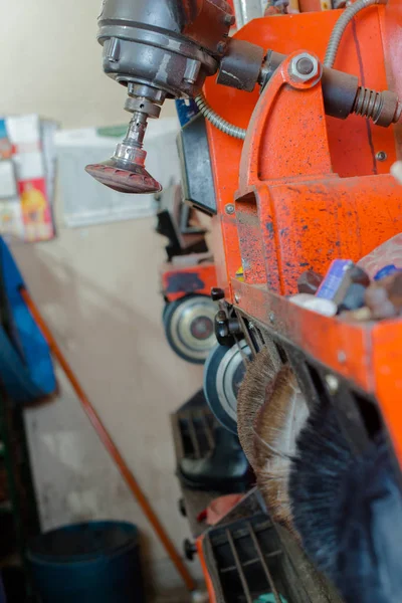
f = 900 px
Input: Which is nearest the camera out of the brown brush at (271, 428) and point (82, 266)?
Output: The brown brush at (271, 428).
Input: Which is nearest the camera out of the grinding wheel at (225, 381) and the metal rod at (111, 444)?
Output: The grinding wheel.
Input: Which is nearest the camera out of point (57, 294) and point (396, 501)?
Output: Point (396, 501).
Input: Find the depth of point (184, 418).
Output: 2.23 m.
